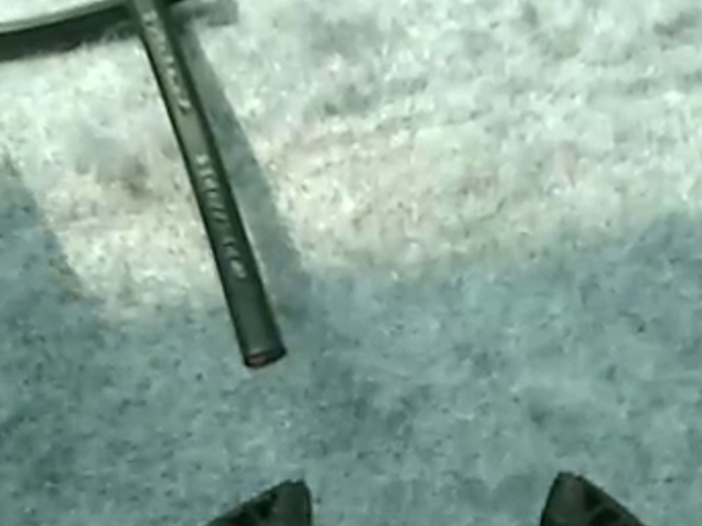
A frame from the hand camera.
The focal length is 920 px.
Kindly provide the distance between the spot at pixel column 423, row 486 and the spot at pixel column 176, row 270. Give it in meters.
0.051 m
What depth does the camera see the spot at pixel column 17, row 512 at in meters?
0.143 m
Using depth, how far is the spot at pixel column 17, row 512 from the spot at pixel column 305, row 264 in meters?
0.059 m
